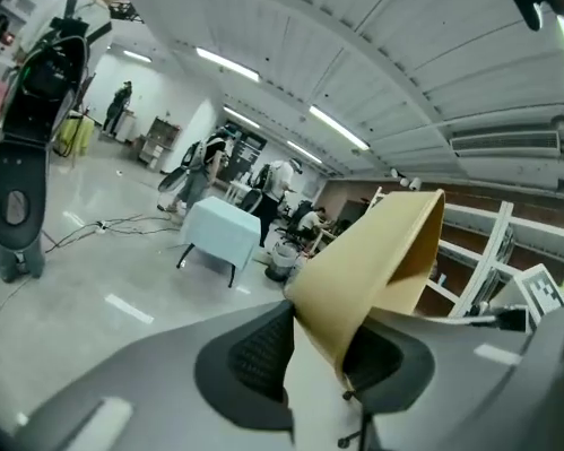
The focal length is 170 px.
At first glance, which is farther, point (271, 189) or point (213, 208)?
point (271, 189)

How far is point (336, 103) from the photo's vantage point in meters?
2.515

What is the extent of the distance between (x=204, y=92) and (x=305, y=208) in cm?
424.0

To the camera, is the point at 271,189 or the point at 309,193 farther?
the point at 309,193

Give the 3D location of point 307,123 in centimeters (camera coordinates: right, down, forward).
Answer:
(59.8, -259.8, 390.8)

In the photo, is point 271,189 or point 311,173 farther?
point 311,173

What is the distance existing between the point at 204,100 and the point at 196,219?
13.989ft

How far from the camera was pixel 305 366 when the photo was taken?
1.138 m

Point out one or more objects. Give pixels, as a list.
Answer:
- container (373, 257)

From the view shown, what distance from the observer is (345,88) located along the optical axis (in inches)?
80.08

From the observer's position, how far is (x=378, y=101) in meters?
1.860

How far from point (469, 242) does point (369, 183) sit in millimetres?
3047

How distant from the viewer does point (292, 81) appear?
2582 millimetres

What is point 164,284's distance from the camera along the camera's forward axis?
50.80 inches

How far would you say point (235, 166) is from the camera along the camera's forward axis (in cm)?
555.9

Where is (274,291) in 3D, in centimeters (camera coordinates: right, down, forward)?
(-10.8, 79.5, 202.7)

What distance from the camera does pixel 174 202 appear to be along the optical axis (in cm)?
251.9

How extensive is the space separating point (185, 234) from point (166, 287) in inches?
18.49
